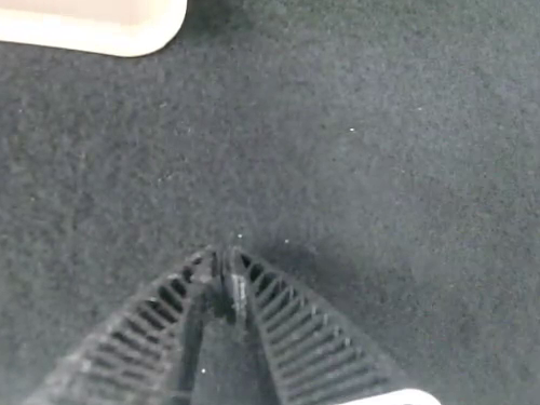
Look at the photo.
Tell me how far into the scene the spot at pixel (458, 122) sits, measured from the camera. Estimated at 0.158 m.
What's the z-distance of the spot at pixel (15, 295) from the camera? 0.128 m.
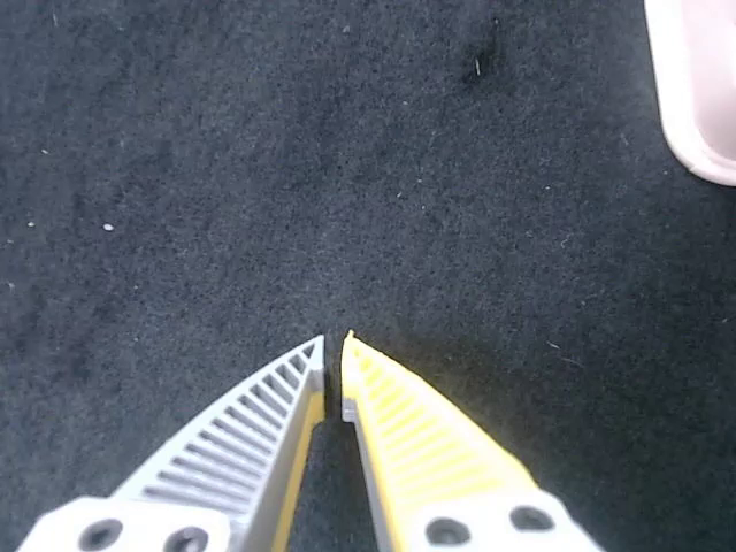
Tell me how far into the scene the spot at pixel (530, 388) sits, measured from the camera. Estimated at 0.137 m.
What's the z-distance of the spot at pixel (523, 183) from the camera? 0.145 m.
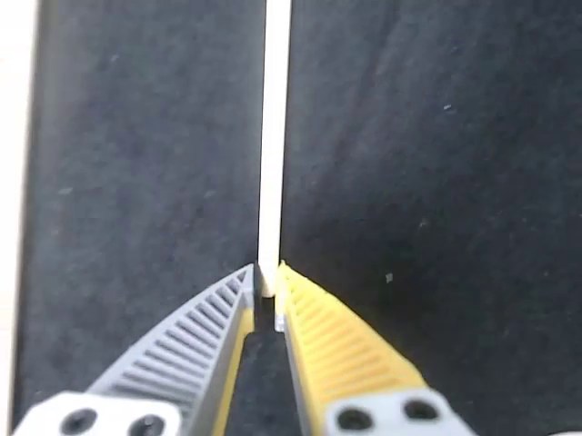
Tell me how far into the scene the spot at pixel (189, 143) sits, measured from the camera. Estimated at 0.108 m.
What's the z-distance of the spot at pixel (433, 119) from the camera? 0.106 m.
